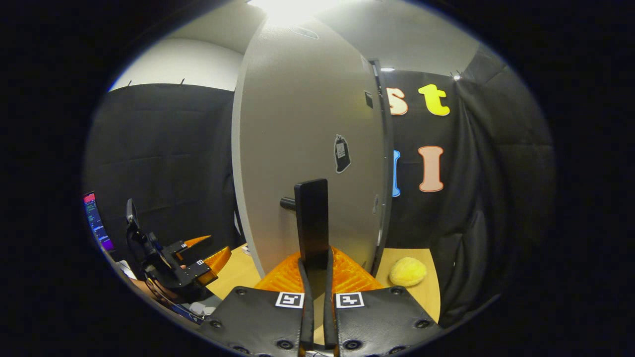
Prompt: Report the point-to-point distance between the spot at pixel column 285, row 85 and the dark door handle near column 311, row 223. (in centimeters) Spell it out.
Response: thirteen centimetres

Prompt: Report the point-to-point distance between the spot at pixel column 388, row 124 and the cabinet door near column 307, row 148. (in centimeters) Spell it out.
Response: thirty centimetres

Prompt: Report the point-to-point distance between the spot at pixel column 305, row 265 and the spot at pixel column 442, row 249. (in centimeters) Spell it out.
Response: one hundred fourteen centimetres

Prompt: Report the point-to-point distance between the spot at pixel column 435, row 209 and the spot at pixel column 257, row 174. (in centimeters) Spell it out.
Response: one hundred four centimetres

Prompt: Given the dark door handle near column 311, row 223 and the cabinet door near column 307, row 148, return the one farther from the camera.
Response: the cabinet door

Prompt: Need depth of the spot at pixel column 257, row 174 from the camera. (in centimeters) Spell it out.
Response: ten centimetres

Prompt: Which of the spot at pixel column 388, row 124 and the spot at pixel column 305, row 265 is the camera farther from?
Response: the spot at pixel column 388, row 124

